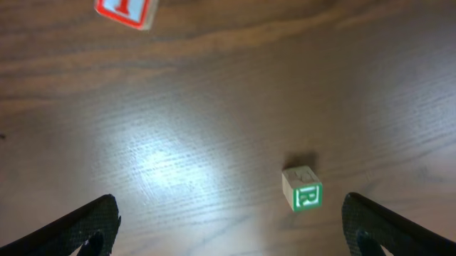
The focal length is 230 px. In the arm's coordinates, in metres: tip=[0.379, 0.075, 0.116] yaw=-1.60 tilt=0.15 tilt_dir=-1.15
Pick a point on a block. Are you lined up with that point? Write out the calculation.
Block: pixel (301, 184)
Going straight down, the gripper lands at: (208, 115)
Error right in the image ≈ 0.088 m
Error up in the image ≈ -0.066 m
Image right, in the arm's axes = (cos(yaw), sin(yaw)) = (cos(-1.60), sin(-1.60)) = (-0.029, -1.000)
Image up, in the arm's axes = (-sin(yaw), cos(yaw)) = (1.000, -0.029)
Move = error right × image right + error up × image up = 0.088 × (-0.029, -1.000) + (-0.066) × (1.000, -0.029) = (-0.069, -0.086) m
Target = tip + move = (0.379, 0.075) + (-0.069, -0.086) = (0.310, -0.011) m
Distance to move = √((-0.069)² + (-0.086)²) = 0.110 m
Lined up (within 0.02 m)? 0.110 ≥ 0.02, so no
